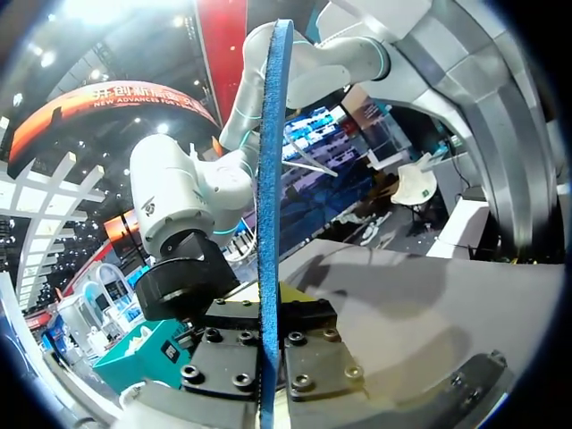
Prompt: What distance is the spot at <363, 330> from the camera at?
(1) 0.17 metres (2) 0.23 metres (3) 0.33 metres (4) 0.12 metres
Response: (2) 0.23 metres

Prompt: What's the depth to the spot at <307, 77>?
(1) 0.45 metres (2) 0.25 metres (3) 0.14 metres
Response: (2) 0.25 metres

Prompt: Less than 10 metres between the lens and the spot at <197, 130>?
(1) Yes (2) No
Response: (1) Yes

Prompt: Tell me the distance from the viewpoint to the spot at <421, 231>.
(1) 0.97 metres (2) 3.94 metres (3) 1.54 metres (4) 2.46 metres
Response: (3) 1.54 metres

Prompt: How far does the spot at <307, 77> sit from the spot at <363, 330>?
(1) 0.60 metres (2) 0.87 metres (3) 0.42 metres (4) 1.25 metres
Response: (3) 0.42 metres

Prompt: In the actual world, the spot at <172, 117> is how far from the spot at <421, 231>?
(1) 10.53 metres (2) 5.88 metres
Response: (2) 5.88 metres

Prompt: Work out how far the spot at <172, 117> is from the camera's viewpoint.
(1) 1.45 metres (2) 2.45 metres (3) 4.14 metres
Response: (3) 4.14 metres

